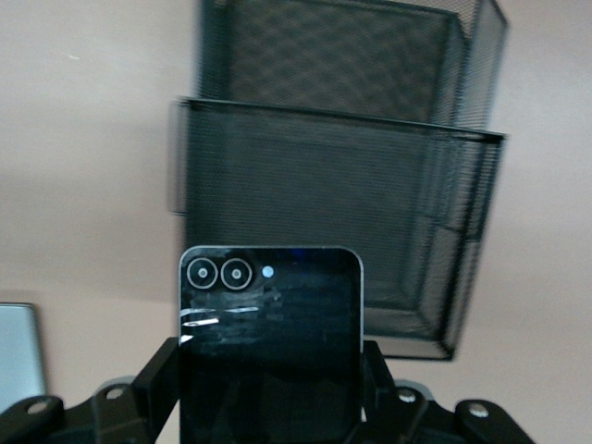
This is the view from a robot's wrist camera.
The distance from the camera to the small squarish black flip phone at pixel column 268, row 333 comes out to 14.4 cm.
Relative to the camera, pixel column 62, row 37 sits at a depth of 38.2 cm.
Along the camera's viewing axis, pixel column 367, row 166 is 41.9 cm out.
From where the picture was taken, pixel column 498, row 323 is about 48.1 cm away.
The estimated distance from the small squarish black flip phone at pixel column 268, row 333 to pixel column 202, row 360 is 2.9 cm.
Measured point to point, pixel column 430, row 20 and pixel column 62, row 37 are 40.0 cm apart.
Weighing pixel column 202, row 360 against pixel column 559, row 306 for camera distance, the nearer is pixel column 202, row 360.
